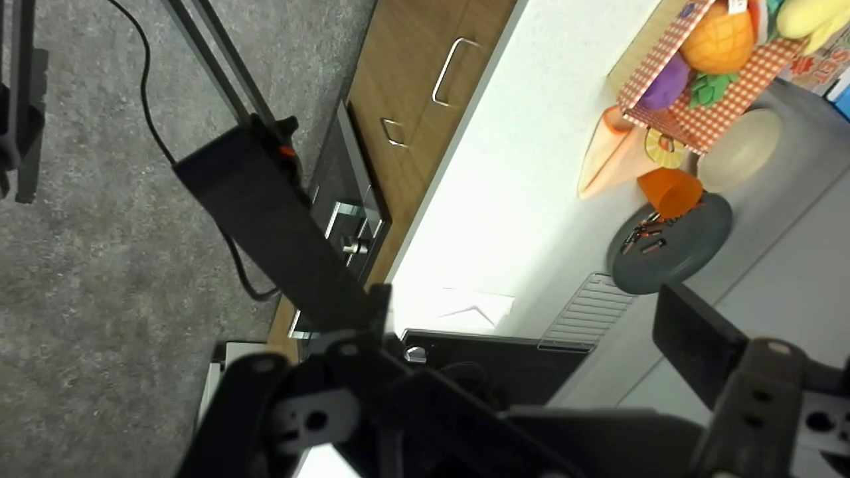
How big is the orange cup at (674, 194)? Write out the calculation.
Physical span ≈ 8.1 cm
Edge pixels: (661, 167), (684, 213)
Span in the image = √((684 − 661)² + (213 − 167)²) = 51 px
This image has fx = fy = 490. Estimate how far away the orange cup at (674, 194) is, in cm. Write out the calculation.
Distance from the camera = focal length × physical span / span in the image = 490 × 8.1 / 51 = 77.8 cm
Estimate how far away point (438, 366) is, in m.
0.985
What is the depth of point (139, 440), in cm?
227.2
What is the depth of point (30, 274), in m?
1.605
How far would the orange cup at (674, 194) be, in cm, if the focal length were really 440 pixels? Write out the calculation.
Distance from the camera = focal length × physical span / span in the image = 440 × 8.1 / 51 = 69.9 cm
